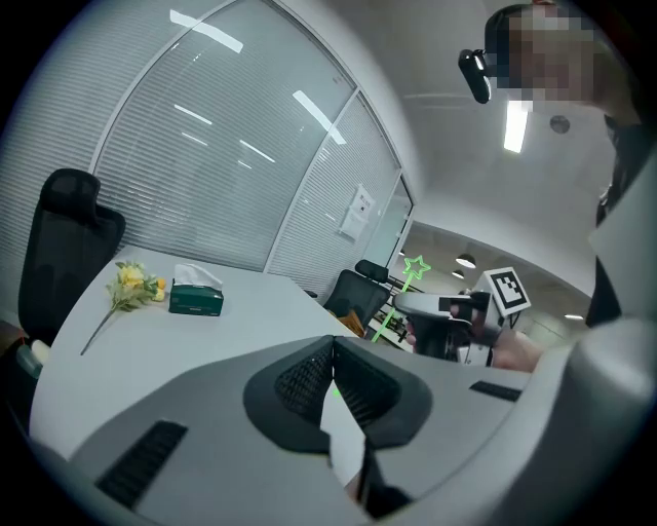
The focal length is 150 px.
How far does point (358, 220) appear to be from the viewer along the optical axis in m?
1.496

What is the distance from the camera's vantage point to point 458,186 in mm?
2146

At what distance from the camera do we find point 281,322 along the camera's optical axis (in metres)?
0.574

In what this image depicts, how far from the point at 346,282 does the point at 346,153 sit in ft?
3.703

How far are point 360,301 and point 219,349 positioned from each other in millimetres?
1183

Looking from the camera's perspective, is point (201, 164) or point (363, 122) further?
point (363, 122)

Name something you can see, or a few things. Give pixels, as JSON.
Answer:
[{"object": "stick", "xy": [415, 268]}]

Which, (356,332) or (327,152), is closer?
(327,152)

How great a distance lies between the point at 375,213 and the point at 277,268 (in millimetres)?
1212

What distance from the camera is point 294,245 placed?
3.598 ft

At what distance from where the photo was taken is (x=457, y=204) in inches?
82.72

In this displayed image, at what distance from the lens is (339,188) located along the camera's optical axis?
46.68 inches

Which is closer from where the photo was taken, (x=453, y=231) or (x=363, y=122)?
(x=363, y=122)

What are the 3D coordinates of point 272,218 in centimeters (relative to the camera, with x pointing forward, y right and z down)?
(91.3, -36.7, -27.2)

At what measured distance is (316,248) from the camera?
1.258 meters

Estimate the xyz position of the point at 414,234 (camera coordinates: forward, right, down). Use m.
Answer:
(4.279, 2.475, -0.812)

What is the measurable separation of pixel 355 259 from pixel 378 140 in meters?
1.282

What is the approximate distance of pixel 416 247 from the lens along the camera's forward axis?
14.950 ft
